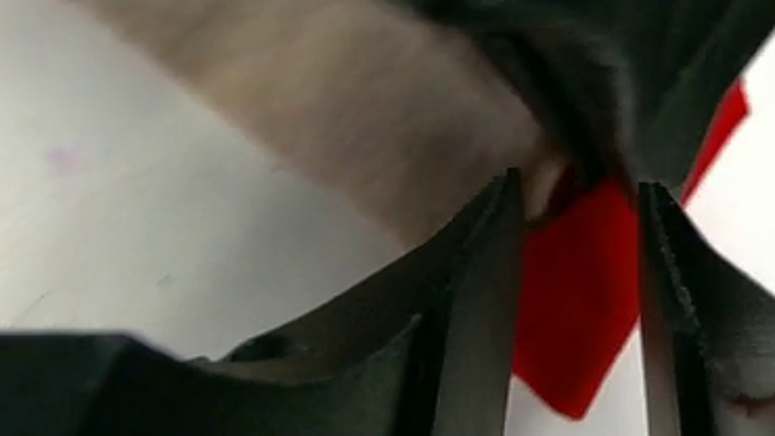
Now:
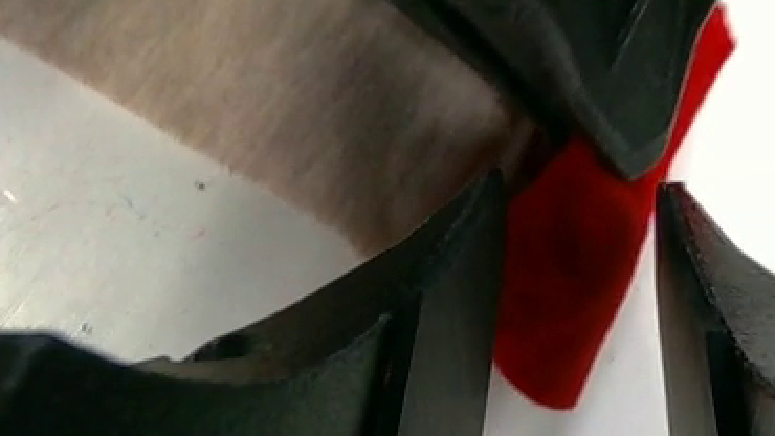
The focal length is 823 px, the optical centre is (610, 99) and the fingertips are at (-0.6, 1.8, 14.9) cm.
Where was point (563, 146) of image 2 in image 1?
[598, 184]
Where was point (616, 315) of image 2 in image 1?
[627, 332]
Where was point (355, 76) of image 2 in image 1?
[422, 105]
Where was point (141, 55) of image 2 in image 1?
[240, 68]
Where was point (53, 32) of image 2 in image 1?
[172, 41]
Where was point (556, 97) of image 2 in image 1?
[609, 142]
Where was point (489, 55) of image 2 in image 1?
[558, 101]
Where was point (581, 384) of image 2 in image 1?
[592, 397]
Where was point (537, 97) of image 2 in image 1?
[591, 140]
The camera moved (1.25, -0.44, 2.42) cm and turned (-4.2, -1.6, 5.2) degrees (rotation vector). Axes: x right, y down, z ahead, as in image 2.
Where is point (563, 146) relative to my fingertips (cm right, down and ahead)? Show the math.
Match in image 1: (598, 184)
Lens distortion: small
With the camera's turn undone = (598, 184) rotated by (4.2, 1.6, -5.2) degrees = (626, 123)
Shift in x = 626 − 563 = 63 px
Pixels from centre = 626 − 610 = 16 px
Depth = (focal length × move right − pixels from centre × move ahead) ÷ shift = (823 × 1.25 − 16 × 2.42) ÷ 63 = (1028.75 − 38.72) ÷ 63 = 990.03 ÷ 63 = 15.7 cm
Right of the camera = (x − centre x) × depth ÷ focal length = (563 − 610) × 15.7 ÷ 823 = -0.9 cm
Down from the camera = (y − centre y) × depth ÷ focal length = (146 − 99) × 15.7 ÷ 823 = 0.9 cm
From the fingertips = (right, down, depth) − fingertips = (-0.9, 0.9, 15.7) − (-0.6, 1.8, 14.9) = (-0.3, -0.9, 0.8) cm
If I closed now, would that point be between the fingertips? maybe
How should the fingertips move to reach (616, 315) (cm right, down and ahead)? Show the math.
Match in image 1: (627, 332)
Lens distortion: small
With the camera's turn undone = (627, 332) rotated by (4.2, 1.6, -5.2) degrees = (667, 265)
Shift in x = 667 − 616 = 51 px
Pixels from centre = 667 − 610 = 57 px
Depth = (focal length × move right − pixels from centre × move ahead) ÷ shift = (823 × 1.25 − 57 × 2.42) ÷ 51 = (1028.75 − 137.94) ÷ 51 = 890.81 ÷ 51 = 17.5 cm
Right of the camera = (x − centre x) × depth ÷ focal length = (616 − 610) × 17.5 ÷ 823 = 0.1 cm
Down from the camera = (y − centre y) × depth ÷ focal length = (315 − 99) × 17.5 ÷ 823 = 4.6 cm
From the fingertips = (right, down, depth) − fingertips = (0.1, 4.6, 17.5) − (-0.6, 1.8, 14.9) = (0.7, 2.8, 2.6) cm
If I closed now, would that point be between the fingertips? no
